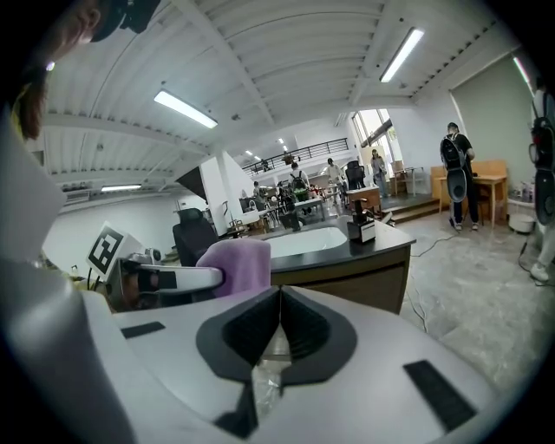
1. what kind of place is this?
Large indoor workspace with a high white ceiling
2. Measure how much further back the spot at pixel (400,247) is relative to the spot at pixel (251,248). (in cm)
10.2 cm.
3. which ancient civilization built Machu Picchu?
Machu Picchu was built by the Inca in the 15th century.
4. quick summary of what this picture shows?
A fisheye view over a gripper's dark jaws, facing a dark-topped counter with a white basin and a purple cloth, with people and furniture further back in a large bright room.
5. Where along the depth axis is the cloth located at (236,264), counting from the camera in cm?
17.2 cm.
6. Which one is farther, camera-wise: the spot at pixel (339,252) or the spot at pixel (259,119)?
The spot at pixel (259,119).
